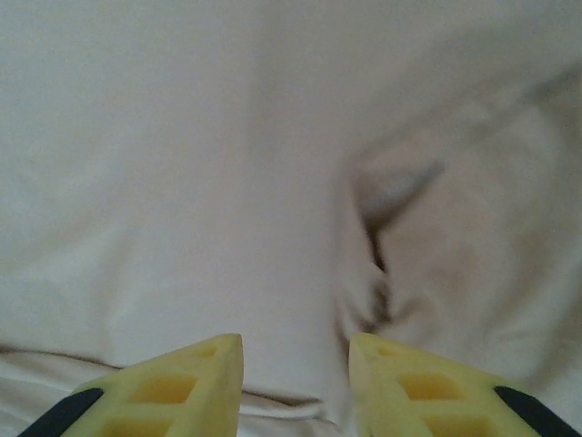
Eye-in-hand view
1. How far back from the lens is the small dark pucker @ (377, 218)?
About 133 millimeters
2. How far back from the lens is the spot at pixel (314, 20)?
About 115 millimeters
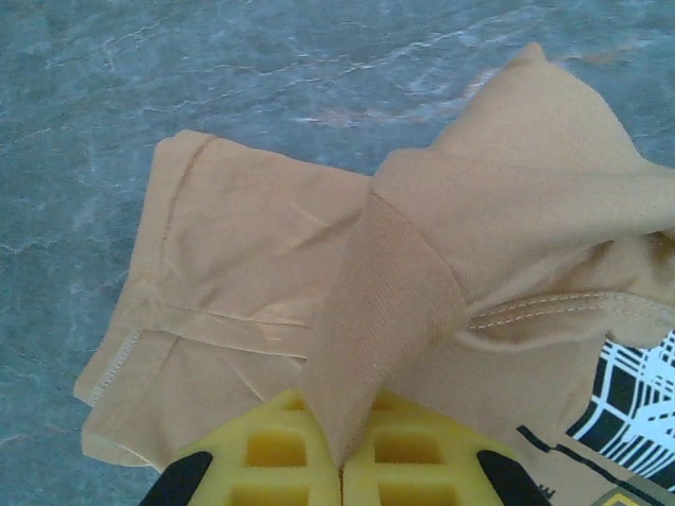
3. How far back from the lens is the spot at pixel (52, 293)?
About 255 millimeters
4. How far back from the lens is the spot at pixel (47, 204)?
About 261 millimeters
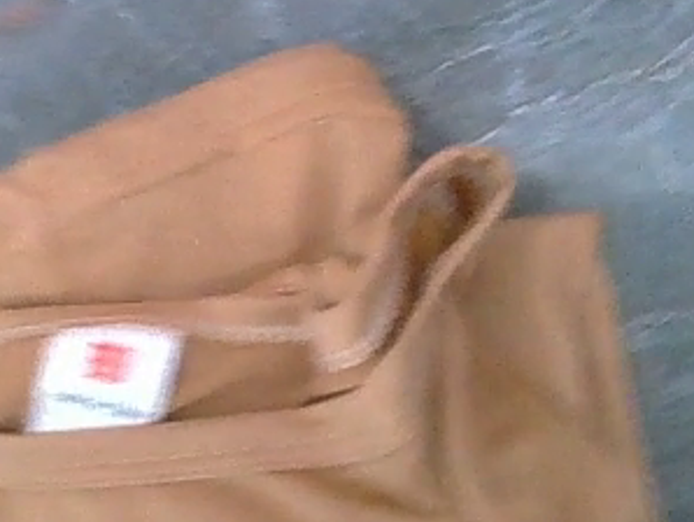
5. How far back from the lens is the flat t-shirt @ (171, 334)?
About 190 millimeters
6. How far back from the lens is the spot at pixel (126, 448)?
About 185 millimeters
